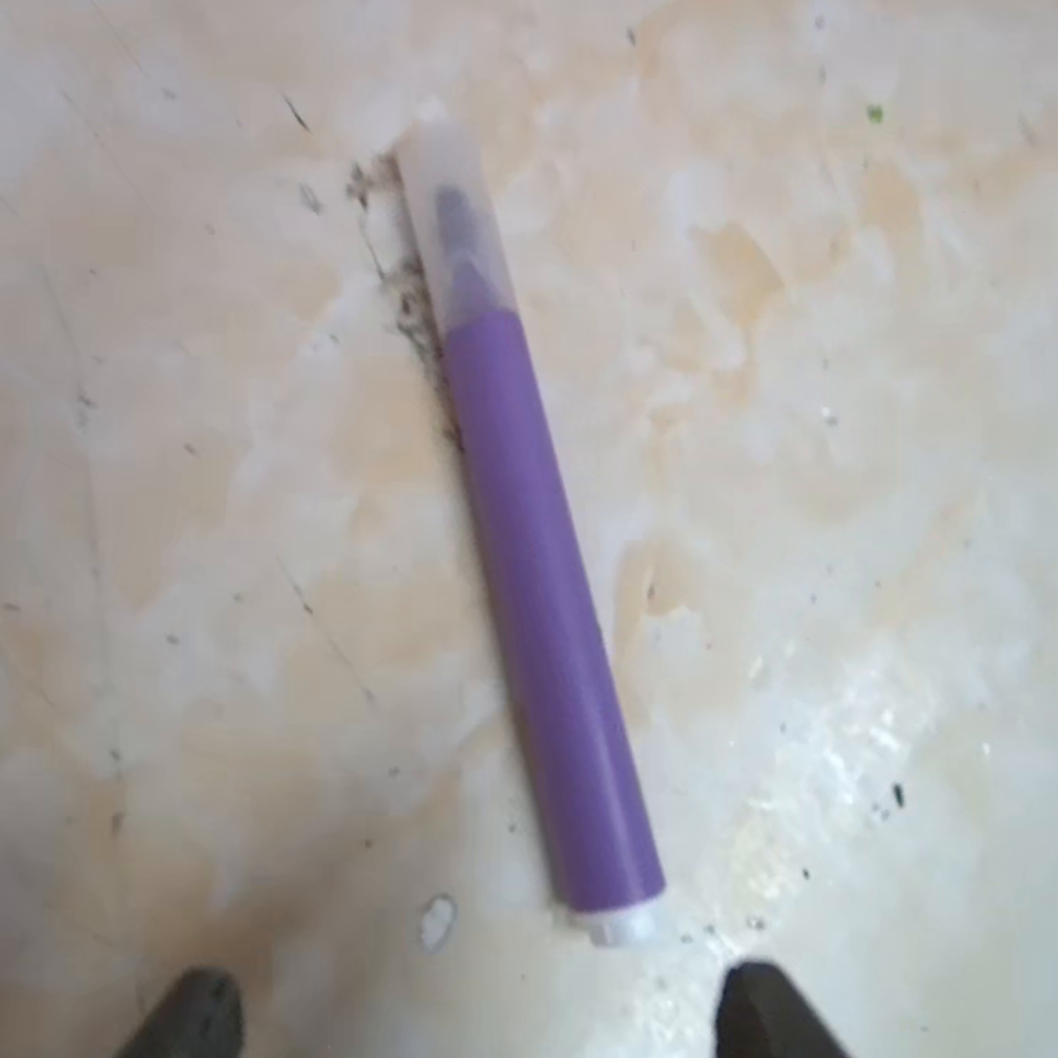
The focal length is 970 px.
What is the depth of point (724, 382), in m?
0.185
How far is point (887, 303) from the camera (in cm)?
19.3
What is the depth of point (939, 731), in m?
0.173
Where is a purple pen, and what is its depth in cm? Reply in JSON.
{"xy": [549, 629], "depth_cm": 15.7}
